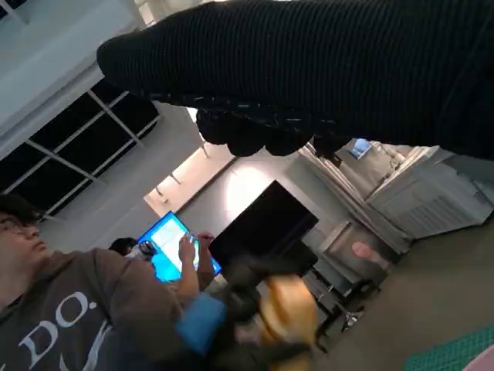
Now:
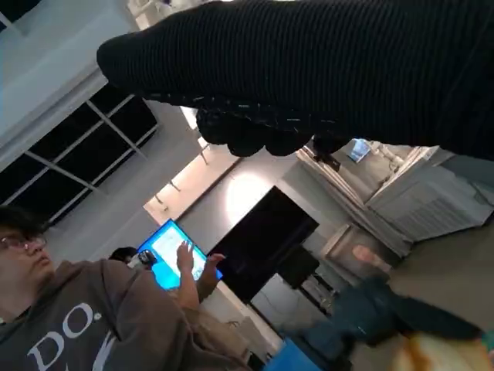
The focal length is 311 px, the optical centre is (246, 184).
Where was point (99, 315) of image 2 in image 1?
[94, 304]
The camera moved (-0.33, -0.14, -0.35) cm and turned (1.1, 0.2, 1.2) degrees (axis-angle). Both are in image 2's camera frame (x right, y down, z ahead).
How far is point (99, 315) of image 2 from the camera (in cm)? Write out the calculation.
Same point in image 1: (94, 304)
Lens distortion: small
Without the rotation = (94, 304) rotated by (-1.1, -0.2, -1.2) degrees = (94, 314)
Shift in x = 94 − 99 = -5 px, too small to triangulate
Depth by eye ≈ 47.4 cm
